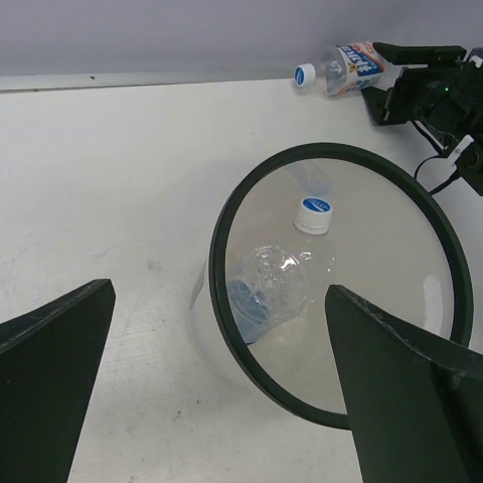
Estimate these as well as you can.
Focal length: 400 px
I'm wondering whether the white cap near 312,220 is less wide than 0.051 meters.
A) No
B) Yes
B)
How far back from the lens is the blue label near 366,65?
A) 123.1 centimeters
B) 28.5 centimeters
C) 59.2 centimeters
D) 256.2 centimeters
C)
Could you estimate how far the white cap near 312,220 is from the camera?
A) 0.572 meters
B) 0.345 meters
B)
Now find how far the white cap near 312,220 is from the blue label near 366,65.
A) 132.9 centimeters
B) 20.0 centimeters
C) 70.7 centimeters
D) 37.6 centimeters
D)
